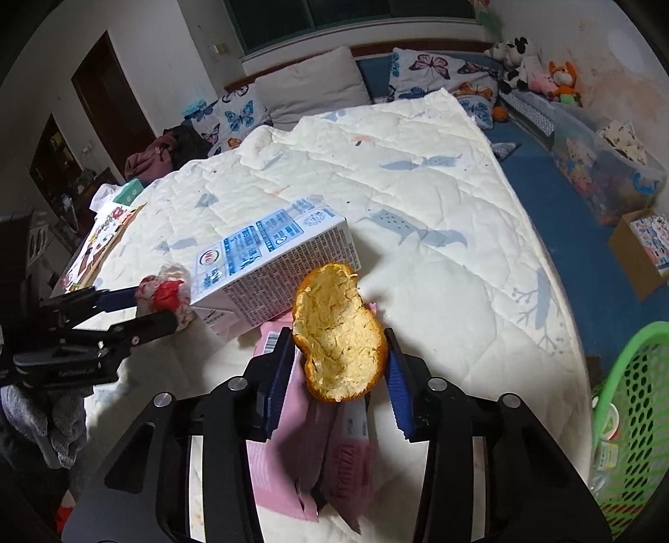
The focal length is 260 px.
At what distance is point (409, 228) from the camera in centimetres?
19.9

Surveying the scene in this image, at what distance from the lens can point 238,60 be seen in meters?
1.59

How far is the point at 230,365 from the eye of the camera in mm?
159

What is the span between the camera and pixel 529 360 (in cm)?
11.1

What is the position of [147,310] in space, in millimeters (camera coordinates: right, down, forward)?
(-142, 31, 154)

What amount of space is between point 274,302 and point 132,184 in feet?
2.29

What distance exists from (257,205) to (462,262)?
22.5 centimetres

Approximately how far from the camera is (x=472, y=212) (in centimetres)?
19.3

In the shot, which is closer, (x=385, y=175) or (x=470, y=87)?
(x=385, y=175)

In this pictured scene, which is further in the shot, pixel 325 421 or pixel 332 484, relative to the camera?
pixel 325 421

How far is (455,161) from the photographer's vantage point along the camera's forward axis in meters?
0.24

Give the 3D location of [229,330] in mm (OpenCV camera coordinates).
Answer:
(-68, 39, 152)

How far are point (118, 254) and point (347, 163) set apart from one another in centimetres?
44.0

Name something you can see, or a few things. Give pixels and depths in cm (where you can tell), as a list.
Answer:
- green trash basket (631, 421)
- orange peel (337, 334): 11.5 cm
- plastic bin (601, 171)

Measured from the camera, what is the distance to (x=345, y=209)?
23.5 cm

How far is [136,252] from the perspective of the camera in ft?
1.06

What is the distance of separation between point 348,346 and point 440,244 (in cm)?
11.4

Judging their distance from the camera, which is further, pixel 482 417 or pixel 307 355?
pixel 307 355
